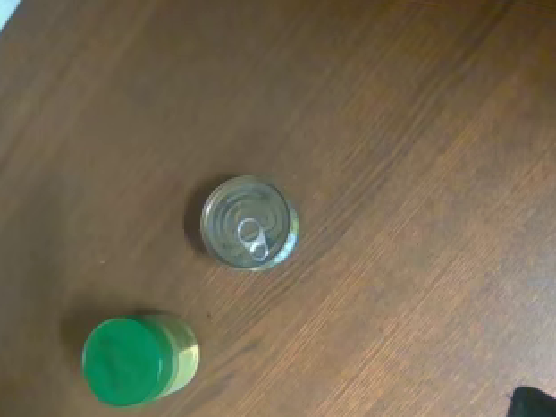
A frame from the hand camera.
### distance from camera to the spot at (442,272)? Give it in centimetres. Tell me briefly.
Approximately 46.0 cm.

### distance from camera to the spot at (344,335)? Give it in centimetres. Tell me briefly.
Approximately 46.9 cm.

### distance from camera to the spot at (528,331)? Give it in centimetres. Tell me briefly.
Approximately 44.3 cm.

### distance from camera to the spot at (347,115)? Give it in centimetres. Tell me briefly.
Approximately 49.2 cm.

